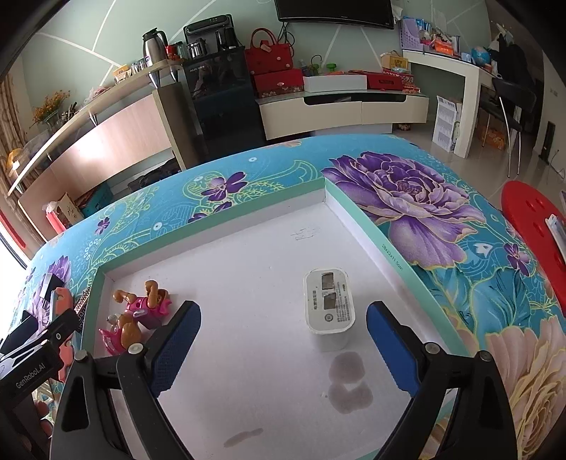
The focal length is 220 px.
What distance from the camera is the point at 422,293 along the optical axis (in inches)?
4.82

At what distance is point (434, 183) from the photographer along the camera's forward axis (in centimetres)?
23.1

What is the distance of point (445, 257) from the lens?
0.159 meters

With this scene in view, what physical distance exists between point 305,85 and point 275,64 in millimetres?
235

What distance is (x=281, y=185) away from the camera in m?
0.268

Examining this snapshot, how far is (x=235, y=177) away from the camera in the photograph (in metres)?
0.297

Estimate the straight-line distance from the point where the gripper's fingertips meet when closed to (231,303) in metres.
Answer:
0.061

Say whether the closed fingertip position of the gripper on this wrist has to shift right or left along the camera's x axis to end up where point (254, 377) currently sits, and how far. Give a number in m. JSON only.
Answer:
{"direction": "left", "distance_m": 0.020}

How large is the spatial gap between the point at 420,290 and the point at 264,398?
0.417 ft

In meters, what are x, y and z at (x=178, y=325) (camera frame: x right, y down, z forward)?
(-0.047, 0.037, 0.085)

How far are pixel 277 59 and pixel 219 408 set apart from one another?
1502 millimetres

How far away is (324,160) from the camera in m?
0.291

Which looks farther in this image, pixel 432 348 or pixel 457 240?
pixel 457 240

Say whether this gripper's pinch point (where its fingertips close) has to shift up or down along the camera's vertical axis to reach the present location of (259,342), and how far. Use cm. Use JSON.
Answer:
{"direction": "down", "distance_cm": 3.5}

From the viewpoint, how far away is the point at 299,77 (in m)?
1.061

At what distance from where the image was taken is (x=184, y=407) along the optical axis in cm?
11.4

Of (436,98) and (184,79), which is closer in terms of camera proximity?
(184,79)

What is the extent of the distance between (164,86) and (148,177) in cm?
45.6

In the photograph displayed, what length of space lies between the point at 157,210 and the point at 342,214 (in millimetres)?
259

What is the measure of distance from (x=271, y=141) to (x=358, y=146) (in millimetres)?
1037

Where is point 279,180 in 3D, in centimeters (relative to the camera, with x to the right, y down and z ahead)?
(-0.3, -8.3, 27.6)

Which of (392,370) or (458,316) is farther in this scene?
(458,316)

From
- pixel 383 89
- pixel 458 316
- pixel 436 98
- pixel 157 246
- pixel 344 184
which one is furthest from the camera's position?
pixel 436 98

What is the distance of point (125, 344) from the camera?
124mm

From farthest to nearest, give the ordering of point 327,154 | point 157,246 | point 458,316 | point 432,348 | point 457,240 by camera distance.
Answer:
point 327,154 > point 157,246 > point 457,240 > point 458,316 > point 432,348

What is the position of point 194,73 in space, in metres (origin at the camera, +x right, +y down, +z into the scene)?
(-0.433, -0.838, 0.763)

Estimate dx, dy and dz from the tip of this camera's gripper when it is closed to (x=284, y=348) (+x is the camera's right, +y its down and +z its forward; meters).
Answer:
(0.001, 0.037, 0.010)
